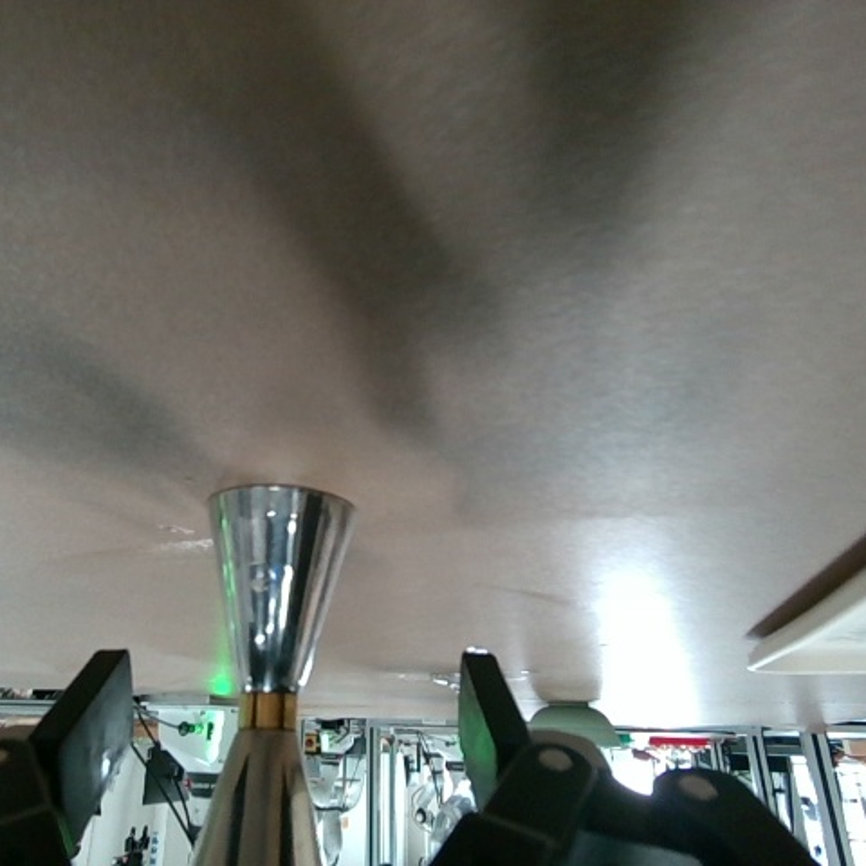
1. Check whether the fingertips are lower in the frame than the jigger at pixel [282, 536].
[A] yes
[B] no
A
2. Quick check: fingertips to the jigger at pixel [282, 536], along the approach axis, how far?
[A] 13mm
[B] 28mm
A
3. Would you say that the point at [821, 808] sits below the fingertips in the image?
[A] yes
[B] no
A
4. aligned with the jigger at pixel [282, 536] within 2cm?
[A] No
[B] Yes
A
